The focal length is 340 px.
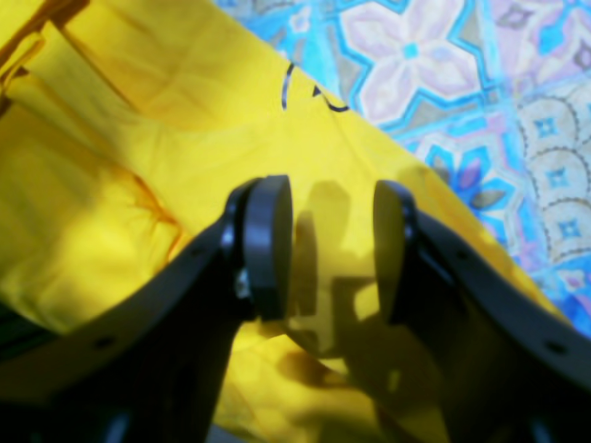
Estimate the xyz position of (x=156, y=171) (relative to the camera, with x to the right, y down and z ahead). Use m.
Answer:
(-0.077, -0.028, 0.195)

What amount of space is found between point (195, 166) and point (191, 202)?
0.066ft

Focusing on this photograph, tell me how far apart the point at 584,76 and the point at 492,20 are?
6.0 cm

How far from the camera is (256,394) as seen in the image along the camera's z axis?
193 mm

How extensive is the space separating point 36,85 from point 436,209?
23.0 cm

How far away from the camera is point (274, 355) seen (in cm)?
19.5

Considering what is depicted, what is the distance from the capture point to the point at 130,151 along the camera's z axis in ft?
0.643

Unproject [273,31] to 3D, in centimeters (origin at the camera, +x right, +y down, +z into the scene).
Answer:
(-1.2, -10.8, 19.2)

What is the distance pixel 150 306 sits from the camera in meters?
0.068

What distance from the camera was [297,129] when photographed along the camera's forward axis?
0.623 feet

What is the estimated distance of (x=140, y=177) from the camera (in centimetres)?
19.9

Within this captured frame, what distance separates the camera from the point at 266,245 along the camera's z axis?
8.5cm

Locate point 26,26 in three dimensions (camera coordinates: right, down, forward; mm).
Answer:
(-147, -107, 197)

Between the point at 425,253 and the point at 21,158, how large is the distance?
233 millimetres

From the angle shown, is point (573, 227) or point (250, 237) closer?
point (250, 237)

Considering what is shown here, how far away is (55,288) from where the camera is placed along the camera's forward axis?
0.674 feet

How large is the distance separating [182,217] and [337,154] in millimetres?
93

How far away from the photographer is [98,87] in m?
0.200

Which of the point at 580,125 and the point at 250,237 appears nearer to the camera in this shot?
the point at 250,237

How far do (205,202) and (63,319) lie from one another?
0.350ft

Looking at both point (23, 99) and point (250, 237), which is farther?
point (23, 99)
